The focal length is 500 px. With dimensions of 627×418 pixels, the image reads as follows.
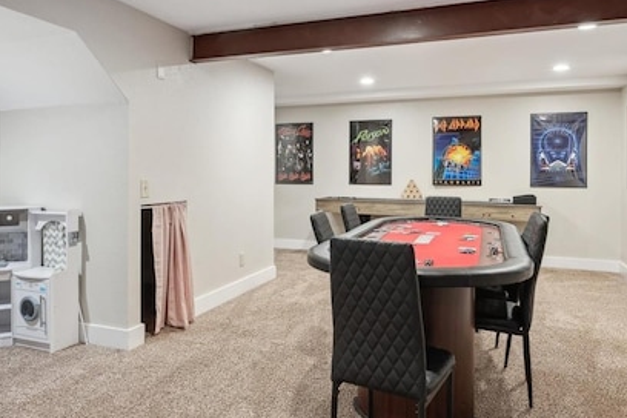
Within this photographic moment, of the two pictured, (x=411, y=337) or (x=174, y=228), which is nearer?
(x=411, y=337)

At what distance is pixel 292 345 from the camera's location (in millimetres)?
3834

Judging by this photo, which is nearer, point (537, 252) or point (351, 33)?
point (537, 252)

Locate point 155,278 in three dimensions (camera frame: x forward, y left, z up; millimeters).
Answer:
(3990, 1264, -553)

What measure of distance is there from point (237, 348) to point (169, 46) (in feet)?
8.06

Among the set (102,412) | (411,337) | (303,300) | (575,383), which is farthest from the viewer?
(303,300)

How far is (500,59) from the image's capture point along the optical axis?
17.1 ft

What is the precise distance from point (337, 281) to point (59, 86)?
2.76 m

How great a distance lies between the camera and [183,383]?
3163 millimetres

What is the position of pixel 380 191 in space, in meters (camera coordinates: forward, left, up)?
(7.63, -1.00, 0.28)

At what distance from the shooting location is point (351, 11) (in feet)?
11.9

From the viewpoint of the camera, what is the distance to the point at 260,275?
5.65 meters

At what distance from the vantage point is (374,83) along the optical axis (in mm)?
6649

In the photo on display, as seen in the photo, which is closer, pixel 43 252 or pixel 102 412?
pixel 102 412

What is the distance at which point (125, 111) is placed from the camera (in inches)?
142

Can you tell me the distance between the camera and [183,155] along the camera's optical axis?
429 centimetres

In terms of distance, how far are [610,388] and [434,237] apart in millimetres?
1332

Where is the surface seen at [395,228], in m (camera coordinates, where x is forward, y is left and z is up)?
(4.24, -0.67, -0.15)

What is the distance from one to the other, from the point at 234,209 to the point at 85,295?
171cm

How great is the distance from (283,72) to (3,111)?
2.97 meters

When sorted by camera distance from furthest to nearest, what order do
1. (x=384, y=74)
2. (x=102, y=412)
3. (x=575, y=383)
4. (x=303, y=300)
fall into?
1. (x=384, y=74)
2. (x=303, y=300)
3. (x=575, y=383)
4. (x=102, y=412)

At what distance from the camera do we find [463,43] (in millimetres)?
4534

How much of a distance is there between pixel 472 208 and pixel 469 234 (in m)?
3.12
